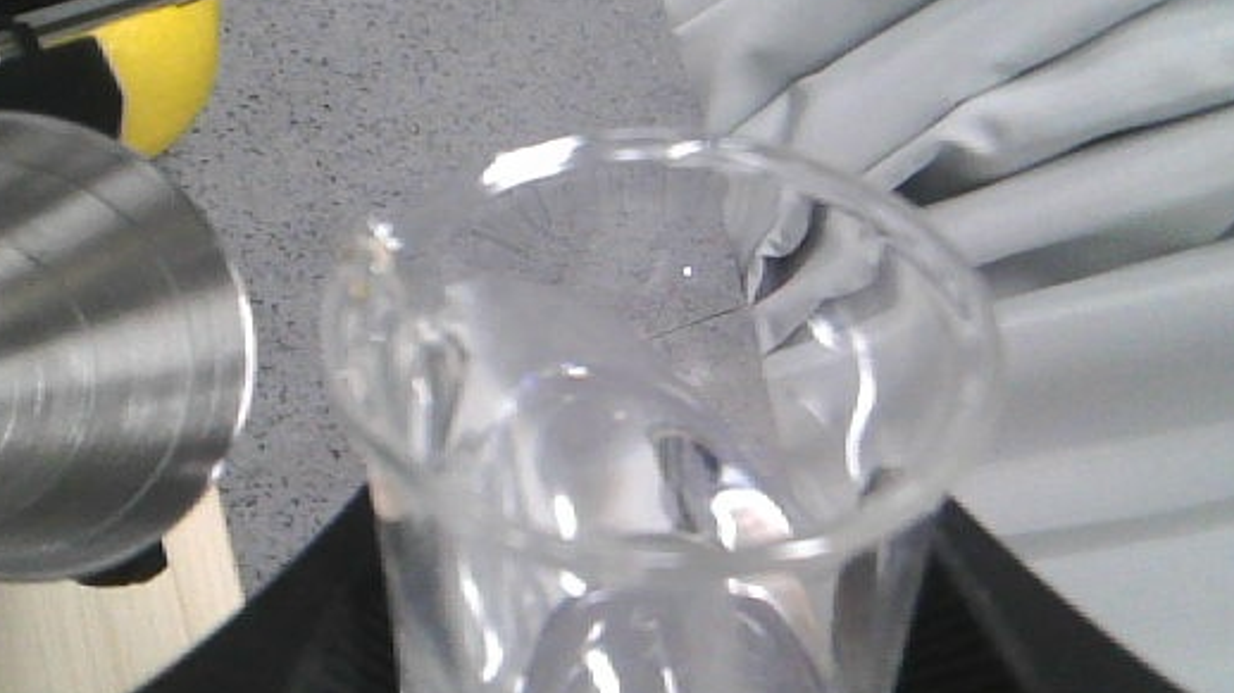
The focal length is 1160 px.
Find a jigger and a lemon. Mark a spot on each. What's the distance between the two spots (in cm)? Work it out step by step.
Jigger: pixel (72, 344), depth ≈ 13.3 cm
Lemon: pixel (163, 51), depth ≈ 25.2 cm
Offset in the image plane ≈ 6.6 cm
Depth offset = 25.2 - 13.3 = 11.9 cm
Distance = √(offset in the image plane² + depth offset²) = √(6.6² + 11.9²) = 13.6 cm
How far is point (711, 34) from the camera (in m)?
0.581
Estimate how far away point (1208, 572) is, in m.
0.516
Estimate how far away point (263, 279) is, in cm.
35.7
